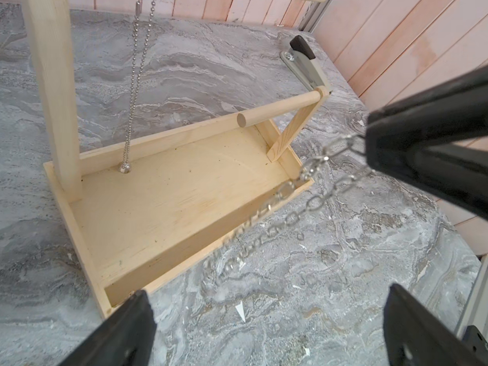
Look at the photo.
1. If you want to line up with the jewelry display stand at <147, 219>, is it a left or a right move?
Hmm, left.
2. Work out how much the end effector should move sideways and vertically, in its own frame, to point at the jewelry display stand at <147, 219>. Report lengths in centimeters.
The gripper should go 13.7 centimeters left and 11.7 centimeters down.
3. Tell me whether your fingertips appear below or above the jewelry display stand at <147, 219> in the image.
In the image, the fingertips are below the jewelry display stand at <147, 219>.
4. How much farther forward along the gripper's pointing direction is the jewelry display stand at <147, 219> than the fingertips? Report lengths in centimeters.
17.2 centimeters from the fingertips.
